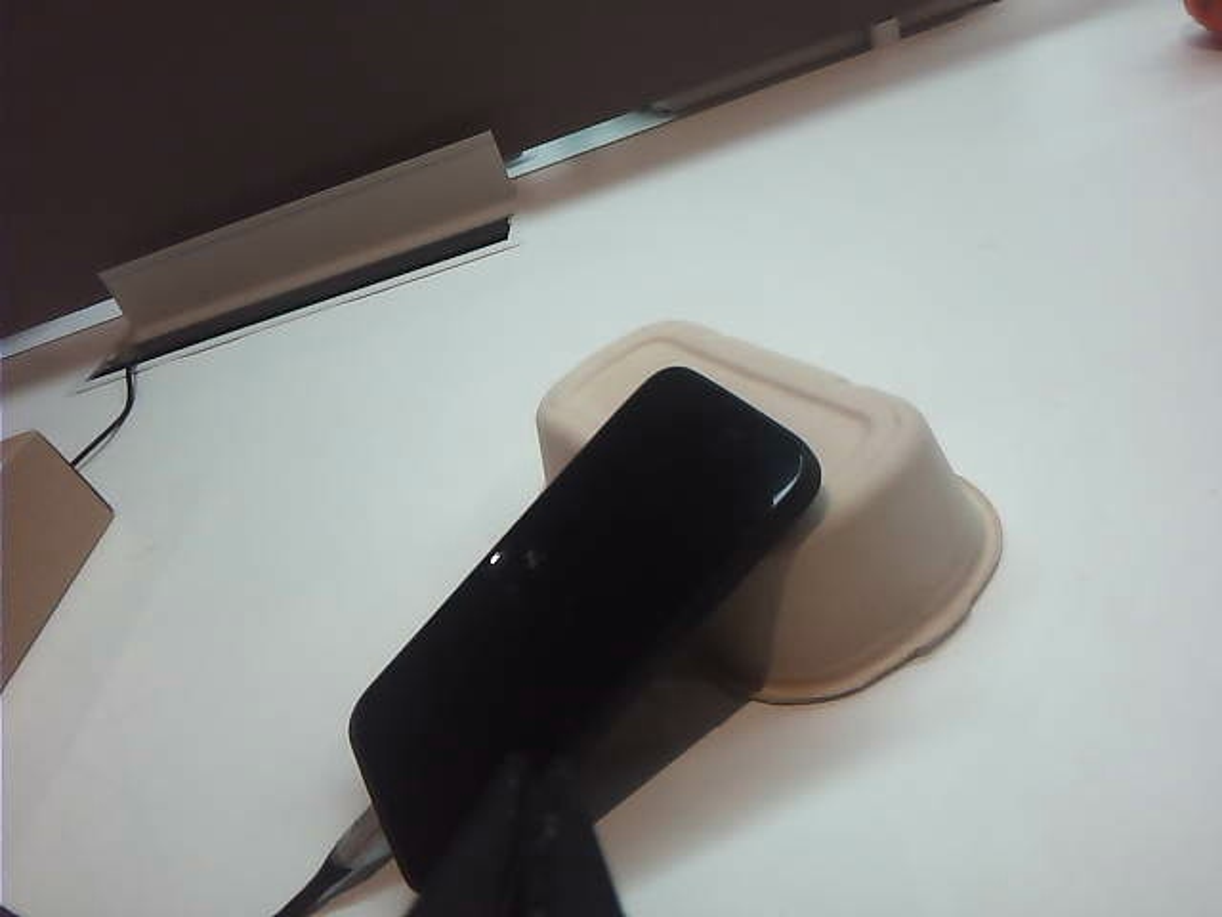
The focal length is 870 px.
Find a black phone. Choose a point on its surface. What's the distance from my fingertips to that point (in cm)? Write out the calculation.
Where the fingertips would meet: pixel (540, 794), depth: about 9.6 cm
Black phone: pixel (690, 482), depth: about 25.2 cm
Ahead = object depth - fingertip depth = 25.2 - 9.6 = 15.6 cm
Right of the fingertips: about 2.9 cm
Down from the fingertips: about -2.9 cm
Distance = sqrt(ahead^2 + right^2 + down^2) = sqrt(15.6^2 + 2.9^2 + (-2.9)^2) = 16.1 cm
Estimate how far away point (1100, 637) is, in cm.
24.3
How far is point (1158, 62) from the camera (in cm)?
51.9
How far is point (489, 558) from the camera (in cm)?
28.4
